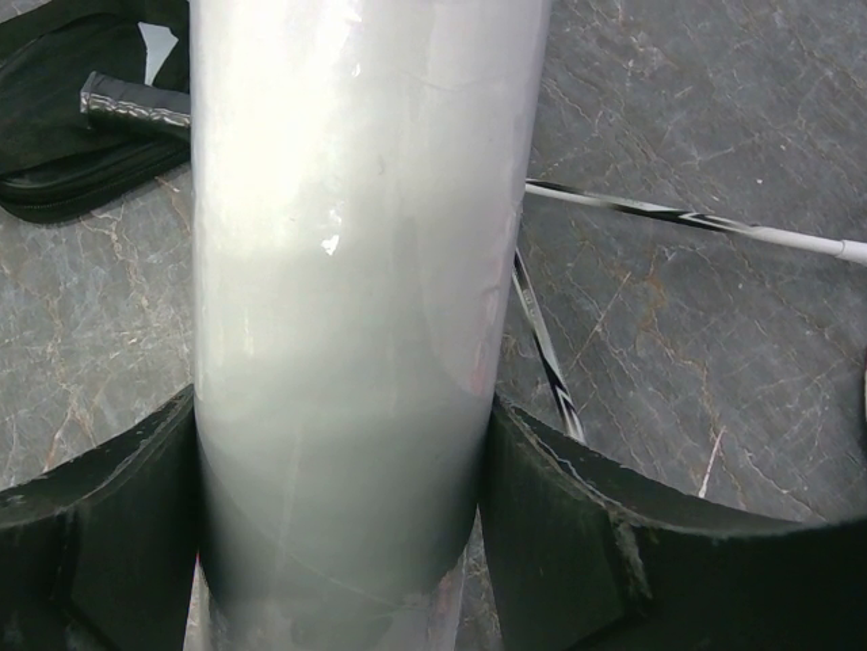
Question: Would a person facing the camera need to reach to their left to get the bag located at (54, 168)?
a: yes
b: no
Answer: b

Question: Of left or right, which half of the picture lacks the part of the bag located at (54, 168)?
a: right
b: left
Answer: a

